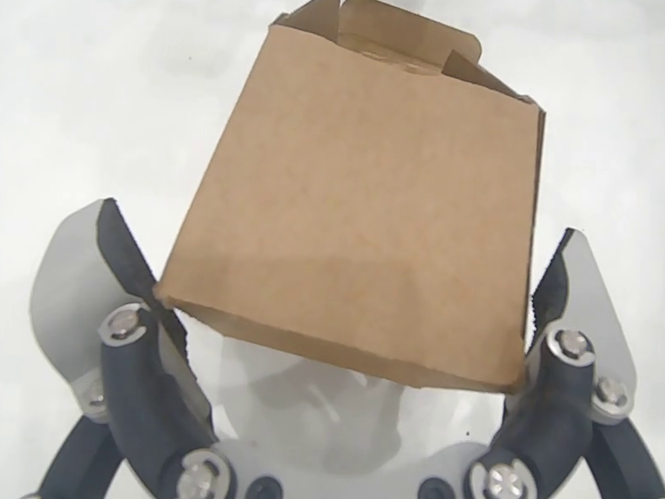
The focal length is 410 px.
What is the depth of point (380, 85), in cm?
11.1
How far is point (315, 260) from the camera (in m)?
0.091
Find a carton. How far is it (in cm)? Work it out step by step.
Pixel: (364, 208)
Endpoints: (221, 137), (531, 253)
Size in the image = √((531 − 221)² + (253 − 137)²) = 331 px
Real size ≈ 8.3 cm
Depth = focal length × real size / size in the image = 410 × 8.3 / 331 = 10.3 cm
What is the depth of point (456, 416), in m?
0.156
